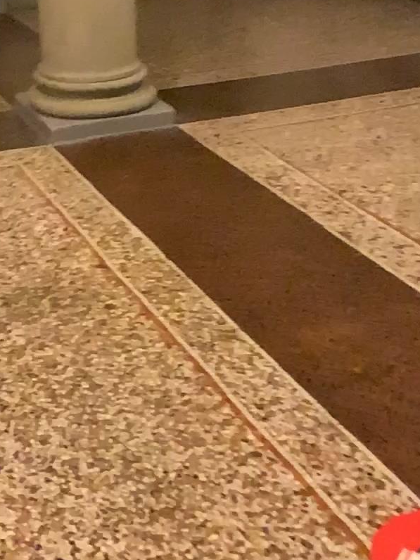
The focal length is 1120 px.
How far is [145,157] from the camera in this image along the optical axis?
409 cm

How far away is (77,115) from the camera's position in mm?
4304

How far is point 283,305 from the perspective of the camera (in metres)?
3.05

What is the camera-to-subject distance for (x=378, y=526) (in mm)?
2210

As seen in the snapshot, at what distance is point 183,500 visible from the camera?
2.27 m

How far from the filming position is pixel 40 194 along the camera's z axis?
3.75 meters

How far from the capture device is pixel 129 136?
429 centimetres

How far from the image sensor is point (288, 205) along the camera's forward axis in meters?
3.68

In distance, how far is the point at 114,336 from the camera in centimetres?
288
